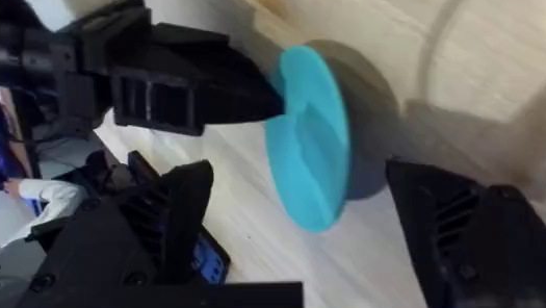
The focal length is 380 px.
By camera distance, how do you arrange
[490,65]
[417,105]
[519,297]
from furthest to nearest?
[417,105] → [490,65] → [519,297]

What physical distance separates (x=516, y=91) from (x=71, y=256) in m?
0.185

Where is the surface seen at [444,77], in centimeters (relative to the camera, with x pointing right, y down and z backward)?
(8.5, -3.8, -18.3)

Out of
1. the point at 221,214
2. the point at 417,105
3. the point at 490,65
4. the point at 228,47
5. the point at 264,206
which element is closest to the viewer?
the point at 490,65

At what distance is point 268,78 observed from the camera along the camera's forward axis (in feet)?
0.893

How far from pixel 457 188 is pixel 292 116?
0.129 metres

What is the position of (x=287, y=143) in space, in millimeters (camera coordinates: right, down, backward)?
(10, -8, -264)

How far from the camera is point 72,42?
20.0cm

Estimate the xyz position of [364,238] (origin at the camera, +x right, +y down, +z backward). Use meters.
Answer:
(0.065, 0.060, -0.270)

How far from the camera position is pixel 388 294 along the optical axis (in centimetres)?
27.6

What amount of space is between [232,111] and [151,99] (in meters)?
0.048

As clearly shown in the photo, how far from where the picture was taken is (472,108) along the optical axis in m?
0.179

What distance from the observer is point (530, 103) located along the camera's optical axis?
0.526ft

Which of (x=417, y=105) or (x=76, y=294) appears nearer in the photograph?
(x=76, y=294)

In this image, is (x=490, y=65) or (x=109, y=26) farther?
(x=109, y=26)

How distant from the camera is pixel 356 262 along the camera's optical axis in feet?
0.943

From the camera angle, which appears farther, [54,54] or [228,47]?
[228,47]

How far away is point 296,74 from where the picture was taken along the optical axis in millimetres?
234

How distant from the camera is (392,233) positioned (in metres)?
0.250

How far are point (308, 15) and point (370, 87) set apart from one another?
59 mm

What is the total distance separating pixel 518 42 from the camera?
0.505 feet

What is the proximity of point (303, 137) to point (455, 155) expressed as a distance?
3.61 inches

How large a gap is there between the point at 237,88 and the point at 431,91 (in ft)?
0.368
